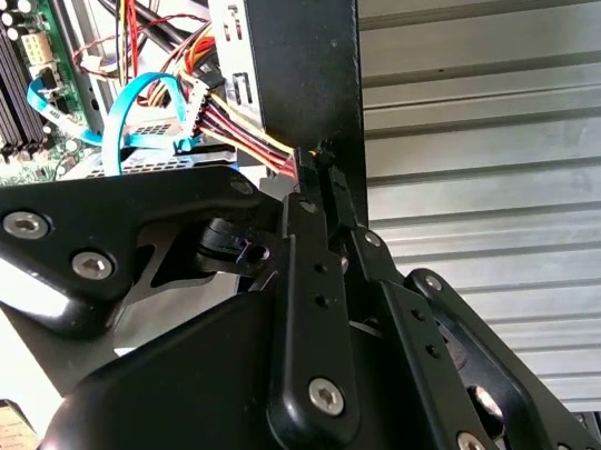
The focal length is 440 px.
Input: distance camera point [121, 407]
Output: 5.7 cm
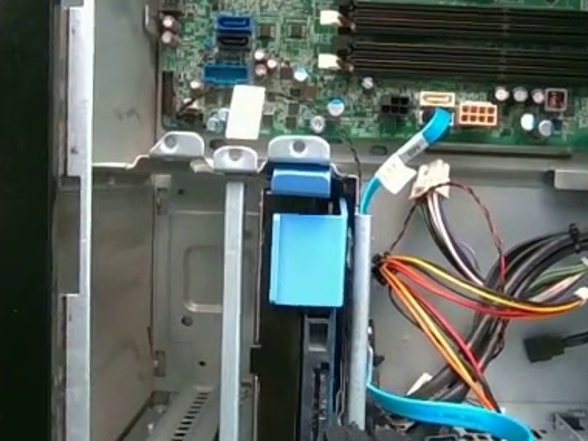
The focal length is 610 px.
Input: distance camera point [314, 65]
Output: 30.6 cm
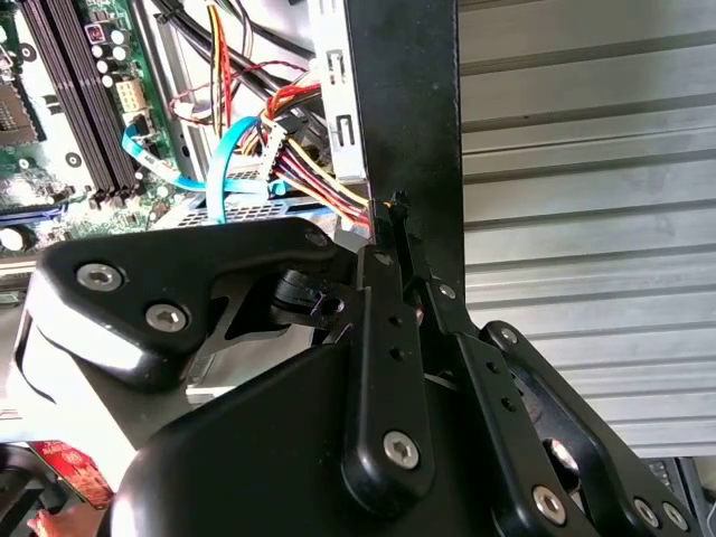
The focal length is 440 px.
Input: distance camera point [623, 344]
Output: 41.0 cm
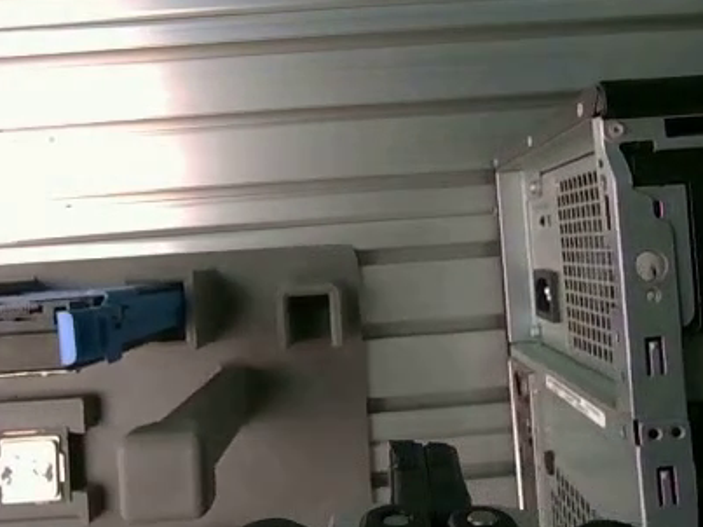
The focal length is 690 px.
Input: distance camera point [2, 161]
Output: 37.9 cm
